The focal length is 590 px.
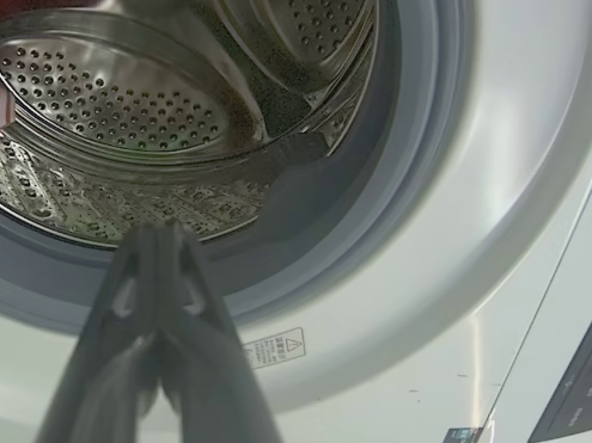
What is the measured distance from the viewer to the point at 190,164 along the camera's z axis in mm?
773

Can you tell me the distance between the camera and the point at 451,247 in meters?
0.374

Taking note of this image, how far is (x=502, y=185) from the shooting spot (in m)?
0.354

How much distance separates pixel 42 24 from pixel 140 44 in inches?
4.56

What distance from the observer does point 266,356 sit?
411mm

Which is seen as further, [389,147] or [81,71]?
[81,71]

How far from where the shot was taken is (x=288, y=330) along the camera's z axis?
40.1cm

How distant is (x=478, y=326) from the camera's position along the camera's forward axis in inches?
15.44

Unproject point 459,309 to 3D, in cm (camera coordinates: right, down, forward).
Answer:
(9.6, 5.3, 38.6)

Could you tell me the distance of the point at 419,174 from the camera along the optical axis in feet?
1.131

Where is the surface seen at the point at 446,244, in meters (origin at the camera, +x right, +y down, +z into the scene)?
(0.085, 0.013, 0.372)

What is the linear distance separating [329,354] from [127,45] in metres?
0.446

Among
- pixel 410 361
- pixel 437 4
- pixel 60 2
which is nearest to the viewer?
pixel 437 4

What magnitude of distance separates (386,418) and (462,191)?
0.173 metres

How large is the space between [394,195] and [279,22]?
38.9 centimetres

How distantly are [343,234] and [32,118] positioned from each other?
1.643 feet

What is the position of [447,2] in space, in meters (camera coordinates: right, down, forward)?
(0.070, -0.104, 0.295)

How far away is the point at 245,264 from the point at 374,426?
148 millimetres

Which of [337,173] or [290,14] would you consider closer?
[337,173]

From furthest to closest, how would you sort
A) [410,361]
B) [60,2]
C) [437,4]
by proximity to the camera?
[60,2]
[410,361]
[437,4]

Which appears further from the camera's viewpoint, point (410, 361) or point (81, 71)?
point (81, 71)

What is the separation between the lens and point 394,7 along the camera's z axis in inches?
11.58

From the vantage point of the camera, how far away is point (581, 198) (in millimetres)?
354
